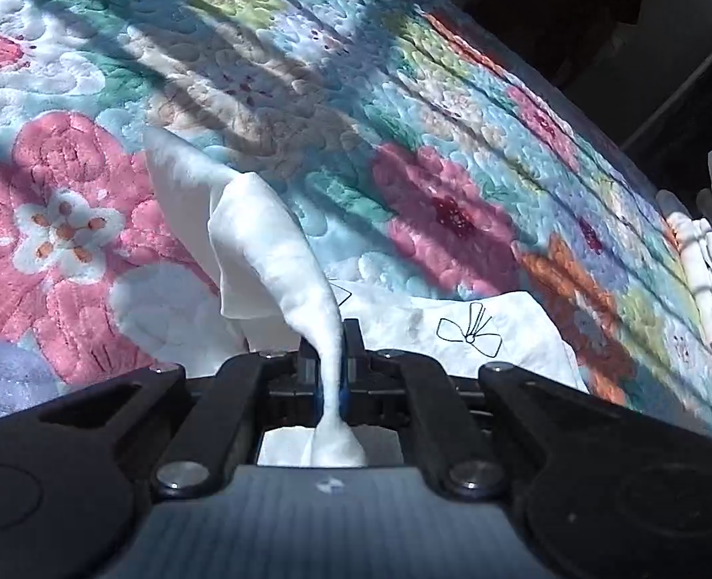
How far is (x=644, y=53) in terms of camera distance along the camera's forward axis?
1.047 meters

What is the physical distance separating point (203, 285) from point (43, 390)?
0.096 meters

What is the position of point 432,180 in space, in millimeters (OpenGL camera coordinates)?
(66, 93, -420)

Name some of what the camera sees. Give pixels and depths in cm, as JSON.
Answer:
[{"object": "floral quilt", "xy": [51, 100], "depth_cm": 23.4}, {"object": "white garment", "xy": [267, 240], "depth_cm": 14.3}]

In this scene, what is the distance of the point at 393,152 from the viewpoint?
1.315 feet

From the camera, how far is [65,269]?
202 mm

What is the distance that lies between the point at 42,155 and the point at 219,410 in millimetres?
215

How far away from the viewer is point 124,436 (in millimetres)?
71

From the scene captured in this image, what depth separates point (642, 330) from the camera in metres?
0.510

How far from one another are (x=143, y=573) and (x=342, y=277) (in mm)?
251

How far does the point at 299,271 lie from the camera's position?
139mm

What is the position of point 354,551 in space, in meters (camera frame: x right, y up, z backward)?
(0.000, -0.031, -0.053)

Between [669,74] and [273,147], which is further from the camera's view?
[669,74]

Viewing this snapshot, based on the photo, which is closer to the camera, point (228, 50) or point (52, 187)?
point (52, 187)

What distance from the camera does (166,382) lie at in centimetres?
8.8

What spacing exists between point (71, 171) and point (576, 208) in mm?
541

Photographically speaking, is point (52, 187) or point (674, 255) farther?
point (674, 255)

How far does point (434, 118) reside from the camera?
1.597 ft
